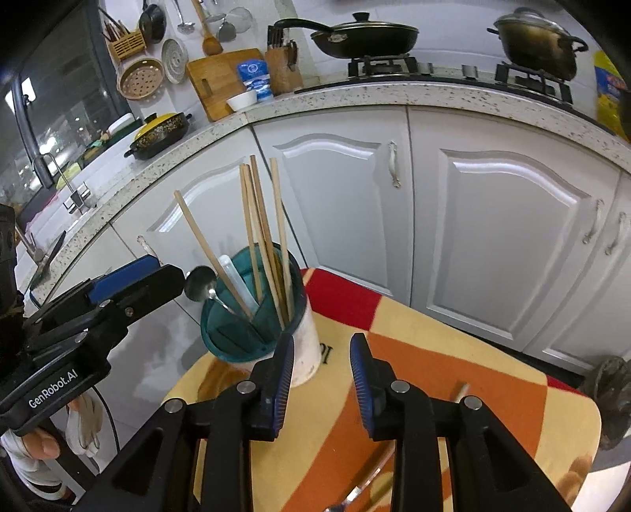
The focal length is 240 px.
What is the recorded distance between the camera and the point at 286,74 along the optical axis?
26.74 inches

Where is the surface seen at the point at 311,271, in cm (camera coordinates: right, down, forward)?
(-0.9, -1.2, 41.3)

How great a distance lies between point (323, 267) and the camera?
0.938m

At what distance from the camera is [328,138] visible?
490 mm

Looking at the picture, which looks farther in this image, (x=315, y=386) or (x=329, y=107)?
(x=329, y=107)

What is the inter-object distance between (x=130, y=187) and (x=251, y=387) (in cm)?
53.2

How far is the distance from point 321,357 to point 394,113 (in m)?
0.435

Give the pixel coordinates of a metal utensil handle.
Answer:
(362, 488)

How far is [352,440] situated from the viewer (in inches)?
8.78

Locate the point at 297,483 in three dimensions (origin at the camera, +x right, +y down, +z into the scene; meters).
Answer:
(-0.021, 0.228, 0.199)

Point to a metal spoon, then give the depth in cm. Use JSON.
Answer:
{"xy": [200, 284], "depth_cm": 23.6}

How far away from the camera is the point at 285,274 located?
24.8 centimetres

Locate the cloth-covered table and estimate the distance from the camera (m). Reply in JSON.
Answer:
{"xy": [454, 355], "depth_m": 0.254}

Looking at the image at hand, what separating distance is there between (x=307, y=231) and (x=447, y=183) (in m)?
0.519

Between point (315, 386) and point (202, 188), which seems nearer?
point (315, 386)

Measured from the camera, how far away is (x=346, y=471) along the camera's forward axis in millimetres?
200

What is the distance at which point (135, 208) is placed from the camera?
0.418 m

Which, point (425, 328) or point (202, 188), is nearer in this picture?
point (425, 328)

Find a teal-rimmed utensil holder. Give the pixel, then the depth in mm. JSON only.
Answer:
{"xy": [252, 326], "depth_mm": 267}

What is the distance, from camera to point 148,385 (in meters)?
0.561

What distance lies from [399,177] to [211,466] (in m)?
0.536

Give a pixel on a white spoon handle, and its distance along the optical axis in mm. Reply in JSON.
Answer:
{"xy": [236, 280], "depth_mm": 262}
